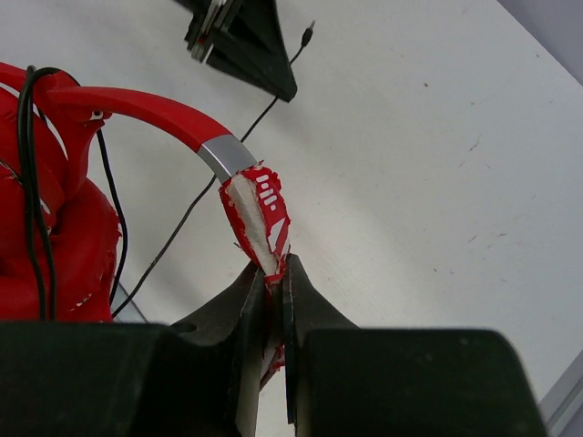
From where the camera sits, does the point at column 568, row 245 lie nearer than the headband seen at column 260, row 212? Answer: no
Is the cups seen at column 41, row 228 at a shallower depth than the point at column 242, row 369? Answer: no
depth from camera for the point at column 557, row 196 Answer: 49.0 cm
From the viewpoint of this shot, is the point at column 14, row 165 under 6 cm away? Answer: no
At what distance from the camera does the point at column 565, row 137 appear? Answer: 51.8 cm
